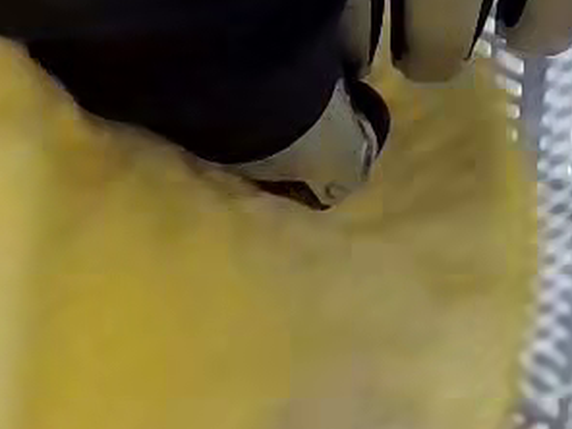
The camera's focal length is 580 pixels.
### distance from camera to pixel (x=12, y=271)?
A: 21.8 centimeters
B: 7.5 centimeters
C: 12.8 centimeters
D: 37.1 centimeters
B

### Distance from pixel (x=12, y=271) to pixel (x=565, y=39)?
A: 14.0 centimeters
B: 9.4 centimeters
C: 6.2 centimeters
B

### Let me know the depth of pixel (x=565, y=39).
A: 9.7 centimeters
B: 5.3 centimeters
A

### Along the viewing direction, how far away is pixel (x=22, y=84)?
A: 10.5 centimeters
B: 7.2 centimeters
B

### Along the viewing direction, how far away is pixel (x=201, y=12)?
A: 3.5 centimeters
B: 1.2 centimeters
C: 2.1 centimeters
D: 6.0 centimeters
D

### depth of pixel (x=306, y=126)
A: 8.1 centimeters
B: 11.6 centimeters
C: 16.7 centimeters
A

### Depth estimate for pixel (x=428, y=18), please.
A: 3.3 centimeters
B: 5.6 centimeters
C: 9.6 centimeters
C

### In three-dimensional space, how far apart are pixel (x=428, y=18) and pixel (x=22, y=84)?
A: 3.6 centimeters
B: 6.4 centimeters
B

